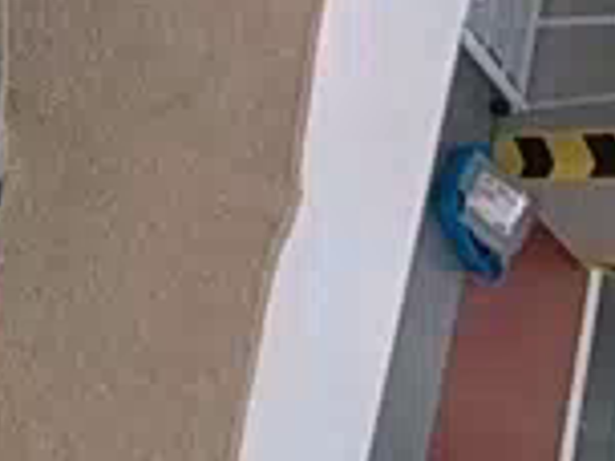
Query: Could you check which is nearer to the camera, pixel x=341, y=260 or the towel at x=127, y=196?
Result: the towel at x=127, y=196
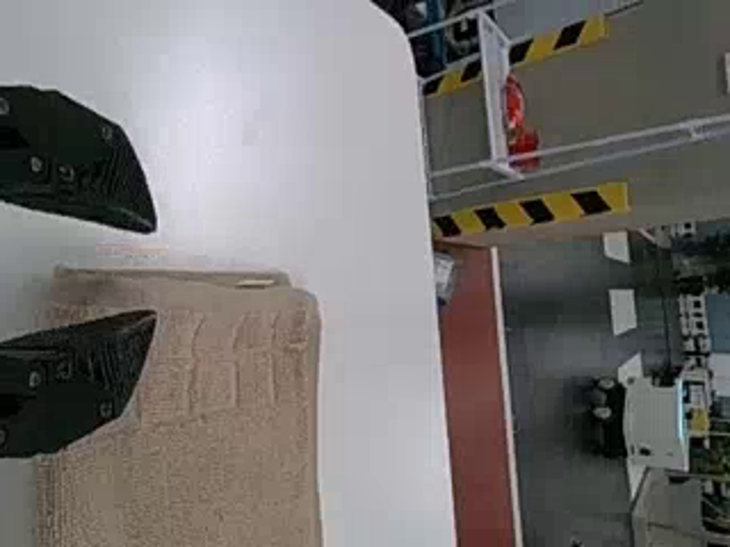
Query: Could you check which is nearer to the camera, the towel at x=217, y=454 or pixel x=626, y=263?
Result: the towel at x=217, y=454
